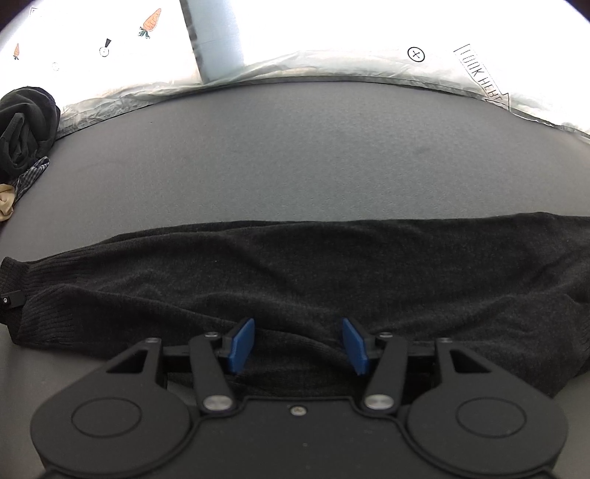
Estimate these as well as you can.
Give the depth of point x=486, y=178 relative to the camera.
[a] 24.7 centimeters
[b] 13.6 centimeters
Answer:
[a]
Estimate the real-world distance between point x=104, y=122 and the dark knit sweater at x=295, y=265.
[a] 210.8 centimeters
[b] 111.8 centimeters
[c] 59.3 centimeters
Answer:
[c]
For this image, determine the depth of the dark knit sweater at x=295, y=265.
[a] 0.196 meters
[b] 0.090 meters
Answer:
[a]
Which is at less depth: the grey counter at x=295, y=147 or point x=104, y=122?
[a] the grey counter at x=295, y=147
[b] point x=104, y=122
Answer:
[a]
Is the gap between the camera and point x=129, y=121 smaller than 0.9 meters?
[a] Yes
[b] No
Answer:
[a]
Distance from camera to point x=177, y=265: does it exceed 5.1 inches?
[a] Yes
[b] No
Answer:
[a]
